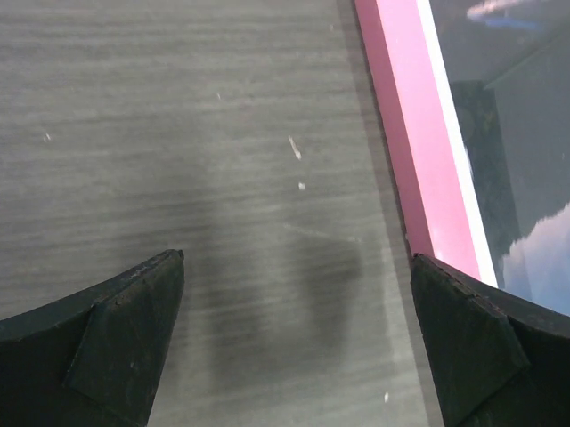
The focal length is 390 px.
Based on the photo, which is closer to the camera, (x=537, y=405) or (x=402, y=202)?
(x=537, y=405)

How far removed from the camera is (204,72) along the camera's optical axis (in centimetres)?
17.2

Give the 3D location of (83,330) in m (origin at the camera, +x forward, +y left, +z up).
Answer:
(0.084, 0.043, -0.025)

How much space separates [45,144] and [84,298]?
8.7 cm

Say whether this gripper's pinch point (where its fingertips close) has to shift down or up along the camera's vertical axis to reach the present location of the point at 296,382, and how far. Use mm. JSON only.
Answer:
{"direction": "down", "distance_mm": 53}

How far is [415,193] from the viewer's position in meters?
0.170

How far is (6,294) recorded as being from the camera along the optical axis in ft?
0.488

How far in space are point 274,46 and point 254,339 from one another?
132 mm

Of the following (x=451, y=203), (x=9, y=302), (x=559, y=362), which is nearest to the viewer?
(x=559, y=362)

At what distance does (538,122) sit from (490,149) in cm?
3.5

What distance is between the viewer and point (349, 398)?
16.5cm

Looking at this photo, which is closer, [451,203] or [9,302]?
[9,302]

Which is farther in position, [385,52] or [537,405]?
[385,52]

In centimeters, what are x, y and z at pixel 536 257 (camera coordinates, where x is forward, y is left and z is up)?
(18.2, -12.4, -2.2)

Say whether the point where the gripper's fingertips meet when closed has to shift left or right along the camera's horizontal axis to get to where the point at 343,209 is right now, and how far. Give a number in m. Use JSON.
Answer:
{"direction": "right", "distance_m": 0.022}

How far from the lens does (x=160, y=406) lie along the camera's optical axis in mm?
153

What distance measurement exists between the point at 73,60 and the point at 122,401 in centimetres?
13.7

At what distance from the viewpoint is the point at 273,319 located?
0.538 ft

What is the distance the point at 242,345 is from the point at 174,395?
0.032 m

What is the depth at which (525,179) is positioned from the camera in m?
0.191

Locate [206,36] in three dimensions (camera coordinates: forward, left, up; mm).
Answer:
(174, 35, 80)

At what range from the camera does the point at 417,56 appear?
0.175m

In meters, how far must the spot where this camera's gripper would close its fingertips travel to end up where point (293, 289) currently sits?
0.023

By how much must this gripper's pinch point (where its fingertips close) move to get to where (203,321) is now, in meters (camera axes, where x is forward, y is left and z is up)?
(0.010, 0.038, -0.026)

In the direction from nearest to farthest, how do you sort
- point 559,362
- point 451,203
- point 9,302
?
1. point 559,362
2. point 9,302
3. point 451,203

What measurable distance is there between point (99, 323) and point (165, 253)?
60mm

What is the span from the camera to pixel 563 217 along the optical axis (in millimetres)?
190
